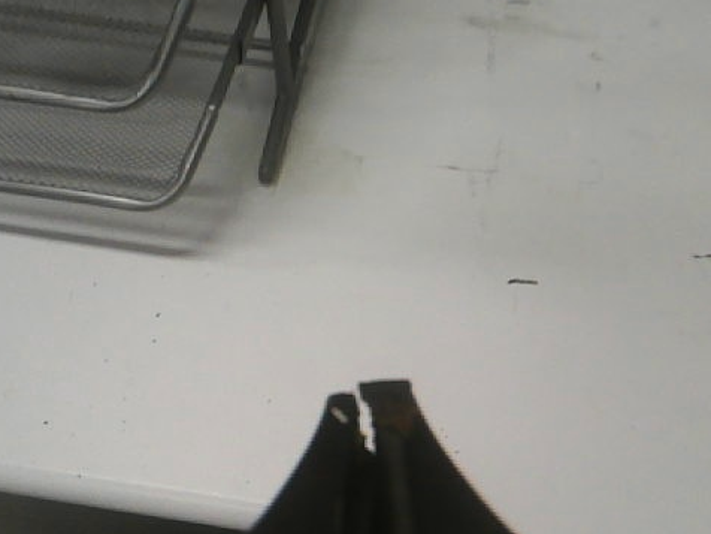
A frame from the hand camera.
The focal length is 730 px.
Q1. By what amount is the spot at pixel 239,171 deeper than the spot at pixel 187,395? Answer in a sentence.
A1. It's 6.9cm farther away.

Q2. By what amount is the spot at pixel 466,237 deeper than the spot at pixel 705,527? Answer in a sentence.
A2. It's 8.0cm farther away.

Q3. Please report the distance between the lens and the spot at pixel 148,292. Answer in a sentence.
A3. It's 39.0cm away.

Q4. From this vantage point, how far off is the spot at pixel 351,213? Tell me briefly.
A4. Maybe 41.2cm.

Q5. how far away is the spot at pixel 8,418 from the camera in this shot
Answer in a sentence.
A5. The depth is 35.8cm.

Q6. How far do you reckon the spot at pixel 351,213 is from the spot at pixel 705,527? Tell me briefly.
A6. Somewhere around 22.7cm.

